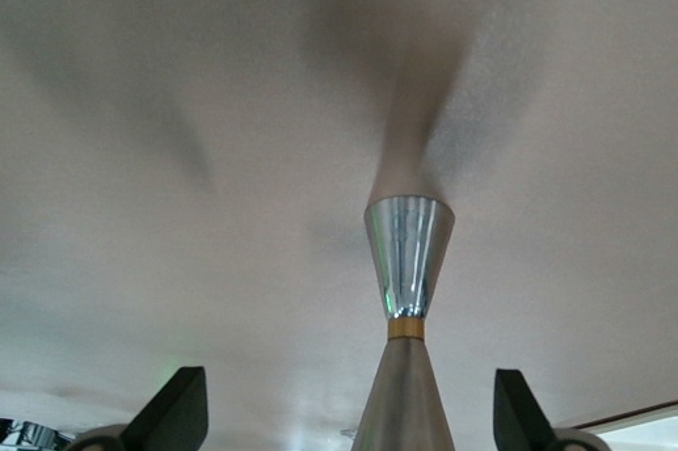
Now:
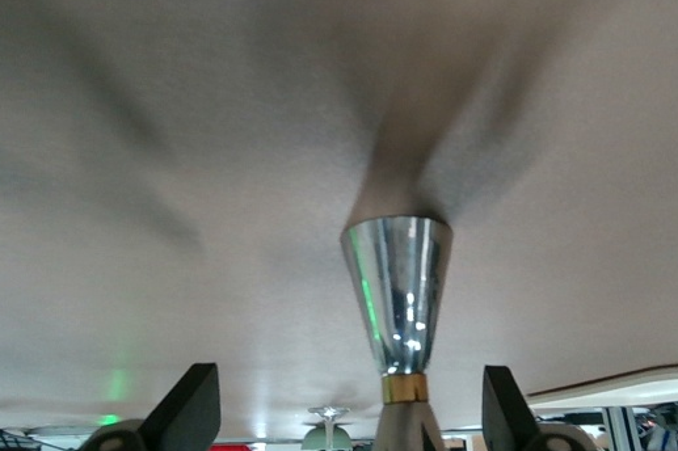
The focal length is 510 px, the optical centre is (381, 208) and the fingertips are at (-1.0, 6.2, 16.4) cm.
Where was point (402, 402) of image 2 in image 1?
[402, 338]
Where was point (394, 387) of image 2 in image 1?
[395, 326]
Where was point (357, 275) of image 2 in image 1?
[375, 242]
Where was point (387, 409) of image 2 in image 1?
[388, 346]
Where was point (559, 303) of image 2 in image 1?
[562, 304]
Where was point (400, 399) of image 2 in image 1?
[400, 334]
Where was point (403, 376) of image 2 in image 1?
[404, 318]
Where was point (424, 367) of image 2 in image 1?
[422, 315]
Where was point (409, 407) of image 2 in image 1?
[408, 344]
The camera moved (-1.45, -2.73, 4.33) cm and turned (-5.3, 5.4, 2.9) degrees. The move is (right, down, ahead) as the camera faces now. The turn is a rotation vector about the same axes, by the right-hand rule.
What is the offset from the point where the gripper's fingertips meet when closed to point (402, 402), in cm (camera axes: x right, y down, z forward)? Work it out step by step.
Match in image 1: (402, 338)
Lens distortion: small
With the camera's turn undone = (402, 338) rotated by (5.3, -5.4, -2.9) degrees = (359, 289)
Shift in y = 289 − 402 = -113 px
Pixels from centre = 289 − 208 = 81 px
Depth = (focal length × move down − pixels from centre × move ahead) / shift = (510 × (-2.73) − 81 × 4.33) / (-113) = (-1392.3 − 350.73) / (-113) = -1743.03 / (-113) = 15.4 cm
Right of the camera = (x − centre x) × depth / focal length = (402 − 381) × 15.4 / 510 = 0.6 cm
Down from the camera = (y − centre y) × depth / focal length = (402 − 208) × 15.4 / 510 = 5.9 cm
From the fingertips = (right, down, depth) − fingertips = (0.6, 5.9, 15.4) − (-1.0, 6.2, 16.4) = (1.6, -0.3, -1.0) cm
Would the fingertips close on that exact spot? yes
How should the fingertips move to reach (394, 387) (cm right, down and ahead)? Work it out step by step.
Match in image 1: (395, 326)
Lens distortion: small
With the camera's turn undone = (395, 326) rotated by (5.3, -5.4, -2.9) degrees = (352, 278)
Shift in y = 278 − 387 = -109 px
Pixels from centre = 278 − 208 = 70 px
Depth = (focal length × move down − pixels from centre × move ahead) / shift = (510 × (-2.73) − 70 × 4.33) / (-109) = (-1392.3 − 303.1) / (-109) = -1695.4 / (-109) = 15.6 cm
Right of the camera = (x − centre x) × depth / focal length = (394 − 381) × 15.6 / 510 = 0.4 cm
Down from the camera = (y − centre y) × depth / focal length = (387 − 208) × 15.6 / 510 = 5.5 cm
From the fingertips = (right, down, depth) − fingertips = (0.4, 5.5, 15.6) − (-1.0, 6.2, 16.4) = (1.4, -0.7, -0.8) cm
Would the fingertips close on that exact spot? yes
